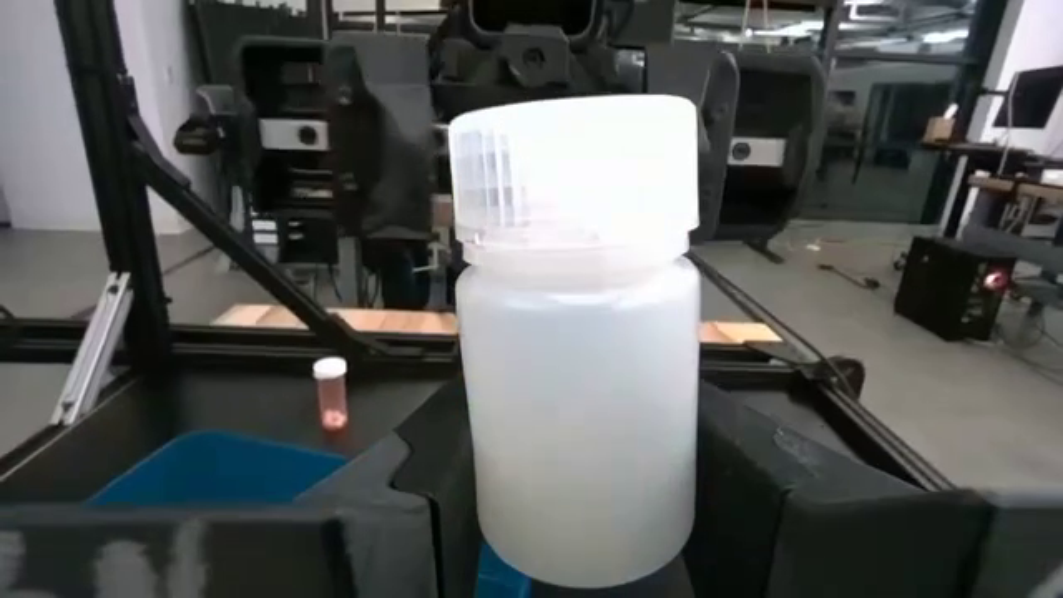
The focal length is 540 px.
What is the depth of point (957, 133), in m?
3.705
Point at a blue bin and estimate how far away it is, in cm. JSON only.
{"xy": [216, 467], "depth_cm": 36.4}
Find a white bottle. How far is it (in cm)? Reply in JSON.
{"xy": [573, 168], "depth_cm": 6.6}
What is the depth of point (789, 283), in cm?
373.6
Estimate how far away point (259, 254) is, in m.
0.561
